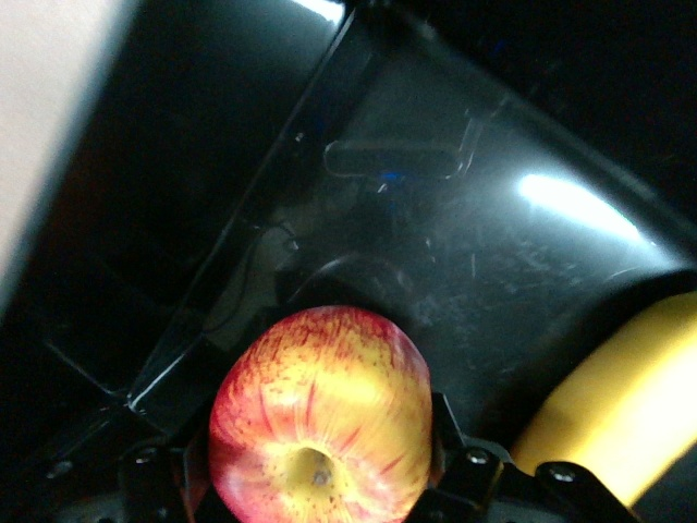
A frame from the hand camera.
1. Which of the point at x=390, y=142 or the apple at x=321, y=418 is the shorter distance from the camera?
The apple at x=321, y=418.
